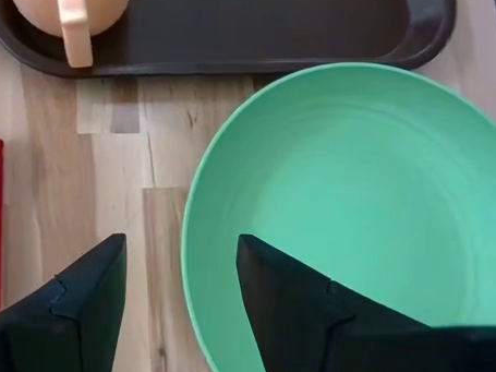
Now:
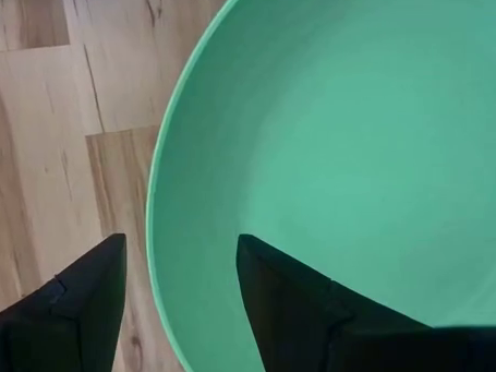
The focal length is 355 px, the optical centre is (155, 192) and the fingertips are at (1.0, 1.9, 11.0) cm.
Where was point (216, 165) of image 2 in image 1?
[229, 213]
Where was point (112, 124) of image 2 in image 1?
[161, 183]
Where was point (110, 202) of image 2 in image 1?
[154, 234]
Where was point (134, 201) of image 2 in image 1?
[171, 235]
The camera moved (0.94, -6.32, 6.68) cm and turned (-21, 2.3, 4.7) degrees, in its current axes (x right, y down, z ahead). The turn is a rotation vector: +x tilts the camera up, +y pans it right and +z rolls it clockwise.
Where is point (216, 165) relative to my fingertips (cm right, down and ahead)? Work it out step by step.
In image 1: (229, 213)
Lens distortion: small
Without the rotation = (229, 213) rotated by (21, -2.3, -4.7) degrees = (213, 74)
Parallax in y = 74 − 165 = -91 px
Pixels from centre = 74 − 192 = -118 px
Depth = (focal length × move down − pixels from centre × move ahead) / parallax = (355 × (-6.32) − (-118) × 6.68) / (-91) = (-2243.6 − (-788.24)) / (-91) = -1455.36 / (-91) = 16.0 cm
Right of the camera = (x − centre x) × depth / focal length = (216 − 155) × 16.0 / 355 = 2.7 cm
Down from the camera = (y − centre y) × depth / focal length = (165 − 192) × 16.0 / 355 = -1.2 cm
From the fingertips = (right, down, depth) − fingertips = (2.7, -1.2, 16.0) − (1.0, 1.9, 11.0) = (1.7, -3.1, 5.0) cm
Would closing now pinch that exact spot? no
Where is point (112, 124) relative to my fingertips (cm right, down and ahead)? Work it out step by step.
In image 1: (161, 183)
Lens distortion: small
Without the rotation = (161, 183) rotated by (21, -2.3, -4.7) degrees = (140, 46)
Parallax in y = 46 − 124 = -78 px
Pixels from centre = 46 − 192 = -146 px
Depth = (focal length × move down − pixels from centre × move ahead) / parallax = (355 × (-6.32) − (-146) × 6.68) / (-78) = (-2243.6 − (-975.28)) / (-78) = -1268.32 / (-78) = 16.3 cm
Right of the camera = (x − centre x) × depth / focal length = (112 − 155) × 16.3 / 355 = -2.0 cm
Down from the camera = (y − centre y) × depth / focal length = (124 − 192) × 16.3 / 355 = -3.1 cm
From the fingertips = (right, down, depth) − fingertips = (-2.0, -3.1, 16.3) − (1.0, 1.9, 11.0) = (-3.0, -5.0, 5.3) cm
Would closing now pinch that exact spot? no
